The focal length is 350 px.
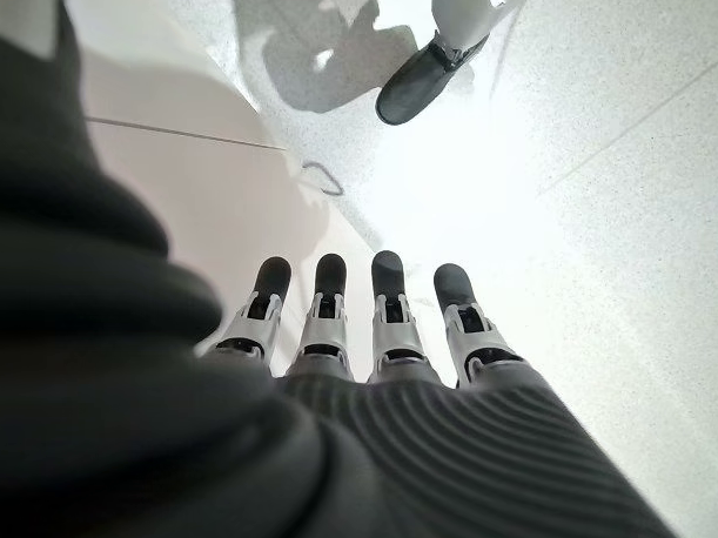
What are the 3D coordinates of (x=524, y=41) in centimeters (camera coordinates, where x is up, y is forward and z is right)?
(31.5, 50.7, 22.7)

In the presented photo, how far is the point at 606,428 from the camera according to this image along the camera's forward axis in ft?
2.161

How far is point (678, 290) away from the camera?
59.2 centimetres

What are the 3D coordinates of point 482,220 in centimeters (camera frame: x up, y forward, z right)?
(7.7, 56.9, 19.1)

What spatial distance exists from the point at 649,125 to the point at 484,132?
22.6 cm

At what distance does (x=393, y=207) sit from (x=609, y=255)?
1.123 ft

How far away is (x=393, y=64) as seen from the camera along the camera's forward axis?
0.514 metres

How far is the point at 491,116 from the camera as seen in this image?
53.2 centimetres

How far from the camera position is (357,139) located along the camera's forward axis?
1.769 feet

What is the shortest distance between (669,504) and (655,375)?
0.976 ft

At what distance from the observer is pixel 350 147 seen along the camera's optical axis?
54.2 centimetres

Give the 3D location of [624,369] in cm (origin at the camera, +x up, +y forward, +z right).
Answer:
(-17.0, 62.9, 44.5)

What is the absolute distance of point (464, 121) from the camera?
0.534 m

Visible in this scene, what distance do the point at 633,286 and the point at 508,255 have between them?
20.2 centimetres

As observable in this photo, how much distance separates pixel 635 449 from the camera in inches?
26.32

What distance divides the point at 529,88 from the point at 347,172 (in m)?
0.281

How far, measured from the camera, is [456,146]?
0.543 meters

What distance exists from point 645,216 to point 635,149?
10.2cm
